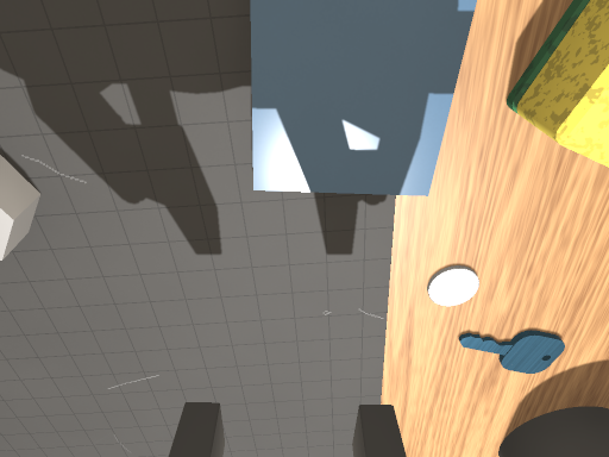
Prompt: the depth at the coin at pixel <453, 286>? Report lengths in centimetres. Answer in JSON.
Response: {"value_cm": 16.9}

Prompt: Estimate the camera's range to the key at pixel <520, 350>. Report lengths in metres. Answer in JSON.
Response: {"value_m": 0.191}

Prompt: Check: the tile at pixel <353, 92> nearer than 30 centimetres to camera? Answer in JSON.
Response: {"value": true}

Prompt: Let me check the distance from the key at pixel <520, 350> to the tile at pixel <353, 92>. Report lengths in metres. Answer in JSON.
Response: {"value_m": 0.146}

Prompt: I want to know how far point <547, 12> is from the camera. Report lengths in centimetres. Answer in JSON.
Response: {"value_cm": 11.6}

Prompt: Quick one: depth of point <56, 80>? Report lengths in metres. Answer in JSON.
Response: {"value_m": 0.123}

